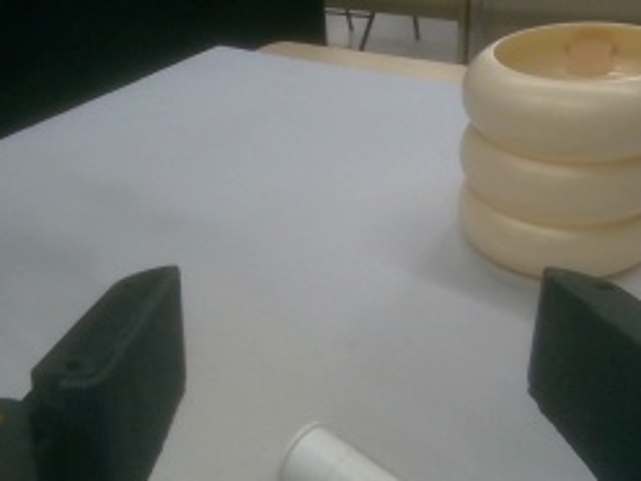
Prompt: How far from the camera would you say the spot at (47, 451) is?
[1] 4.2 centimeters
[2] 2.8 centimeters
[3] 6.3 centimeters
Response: 3

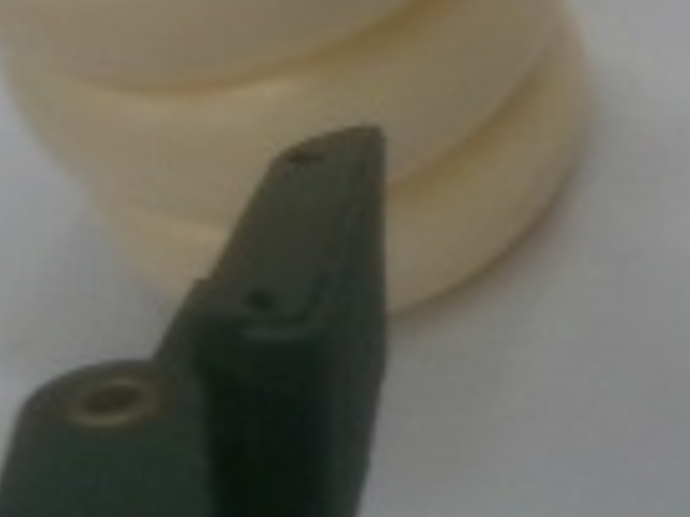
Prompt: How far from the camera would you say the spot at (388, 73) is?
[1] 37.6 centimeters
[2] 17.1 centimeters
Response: 2

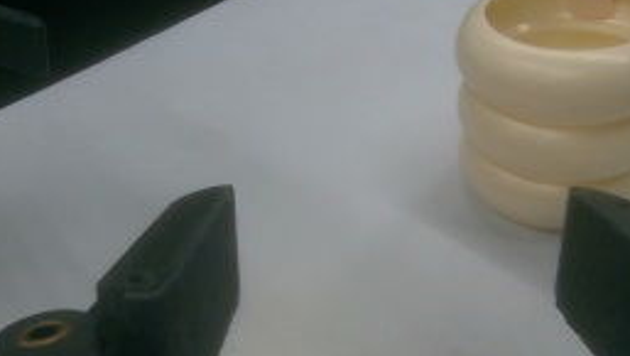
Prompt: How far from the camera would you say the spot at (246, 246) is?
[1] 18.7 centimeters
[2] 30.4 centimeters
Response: 2

